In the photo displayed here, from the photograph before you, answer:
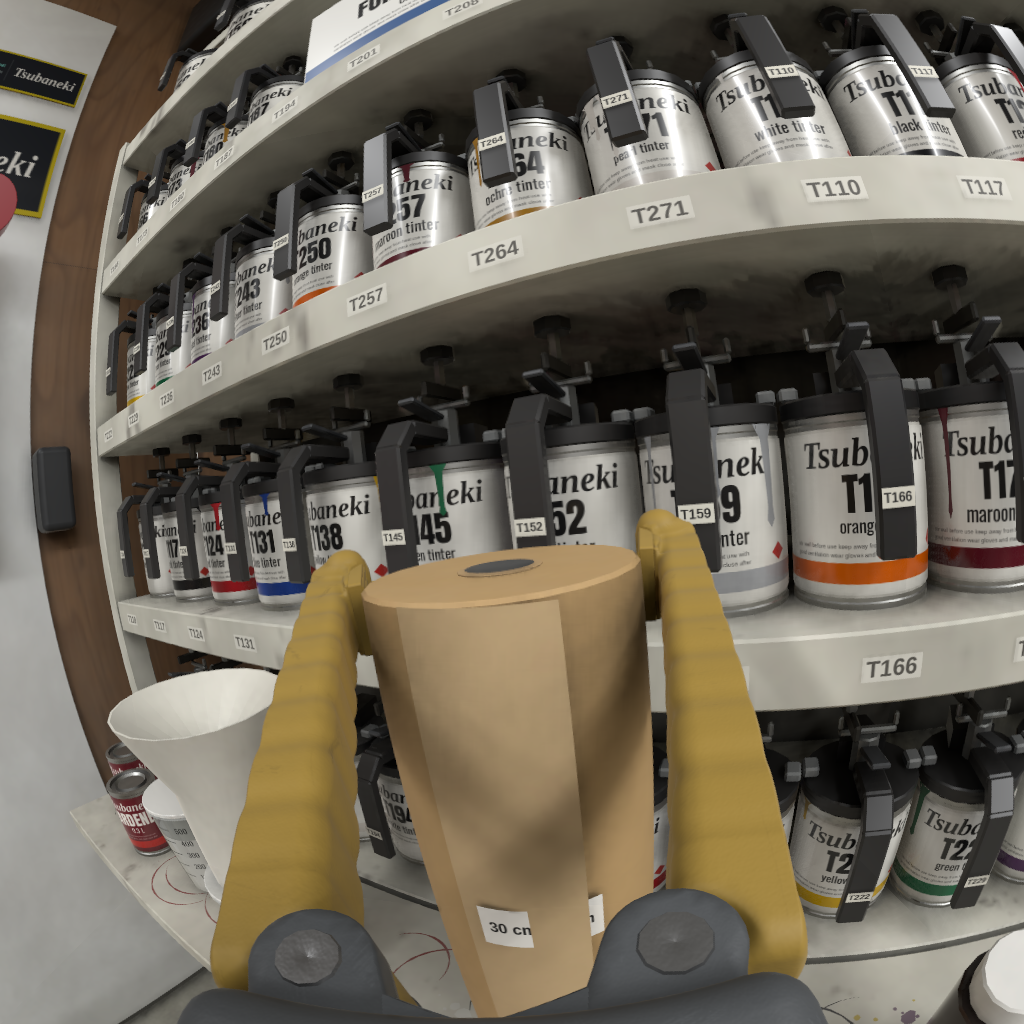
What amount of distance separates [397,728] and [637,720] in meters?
0.09

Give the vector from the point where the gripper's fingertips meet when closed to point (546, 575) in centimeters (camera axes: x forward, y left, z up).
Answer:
(-6.1, -1.5, 0.6)

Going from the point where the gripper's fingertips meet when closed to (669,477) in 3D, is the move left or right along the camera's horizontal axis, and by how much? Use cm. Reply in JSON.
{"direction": "right", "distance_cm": 10.8}

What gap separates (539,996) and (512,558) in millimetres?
209

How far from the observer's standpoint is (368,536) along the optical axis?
17.37 inches

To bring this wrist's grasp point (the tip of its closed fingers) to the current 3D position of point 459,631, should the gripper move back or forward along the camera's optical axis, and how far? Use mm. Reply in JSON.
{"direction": "back", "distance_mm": 89}

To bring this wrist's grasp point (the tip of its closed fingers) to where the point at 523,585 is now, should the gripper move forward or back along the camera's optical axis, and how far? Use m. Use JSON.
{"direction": "back", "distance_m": 0.073}

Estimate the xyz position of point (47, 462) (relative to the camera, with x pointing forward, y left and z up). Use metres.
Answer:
(0.691, 0.914, 0.097)

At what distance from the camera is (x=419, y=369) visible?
50.1cm

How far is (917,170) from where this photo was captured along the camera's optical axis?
181mm

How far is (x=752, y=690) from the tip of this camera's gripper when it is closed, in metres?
0.17

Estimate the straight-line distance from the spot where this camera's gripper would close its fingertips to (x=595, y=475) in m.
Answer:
0.14

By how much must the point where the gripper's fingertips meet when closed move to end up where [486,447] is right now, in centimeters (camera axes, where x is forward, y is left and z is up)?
(17.0, 1.7, 8.0)

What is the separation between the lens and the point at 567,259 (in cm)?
28.3

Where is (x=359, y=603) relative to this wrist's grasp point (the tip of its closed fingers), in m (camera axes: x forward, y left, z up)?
(-0.039, 0.057, -0.008)

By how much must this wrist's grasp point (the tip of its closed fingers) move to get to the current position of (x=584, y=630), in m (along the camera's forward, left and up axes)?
(-0.082, -0.026, -0.008)

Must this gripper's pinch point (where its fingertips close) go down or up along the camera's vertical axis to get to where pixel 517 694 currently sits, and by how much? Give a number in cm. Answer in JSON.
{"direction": "down", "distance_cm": 2.5}

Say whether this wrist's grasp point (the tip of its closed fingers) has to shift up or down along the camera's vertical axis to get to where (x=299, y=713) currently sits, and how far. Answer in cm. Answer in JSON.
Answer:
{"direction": "down", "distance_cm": 2.0}

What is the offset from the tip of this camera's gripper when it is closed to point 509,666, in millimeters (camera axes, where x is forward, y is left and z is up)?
(-92, -3, -16)
